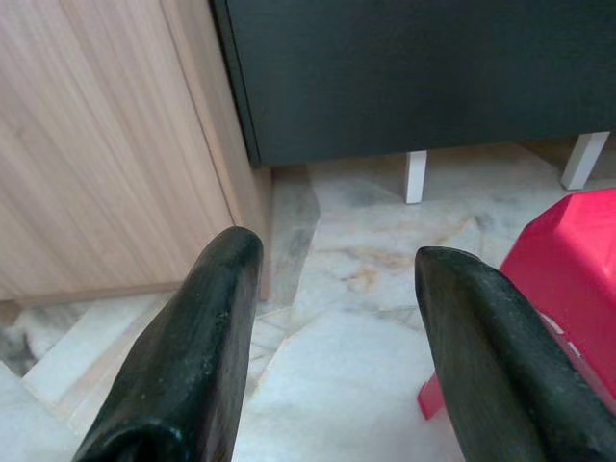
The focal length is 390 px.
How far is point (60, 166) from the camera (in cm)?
56.5
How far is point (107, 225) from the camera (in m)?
0.650
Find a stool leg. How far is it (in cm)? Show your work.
Position in the image: (589, 144)
Opposite edges: (572, 153), (594, 163)
Size in pixels = sqrt((594 - 572)^2 + (163 - 153)^2) = 24 px
Actual size: about 5.4 cm
Depth = focal length * actual size / size in pixels = 390 * 5.4 / 24 = 87.8 cm
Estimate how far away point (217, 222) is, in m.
0.658
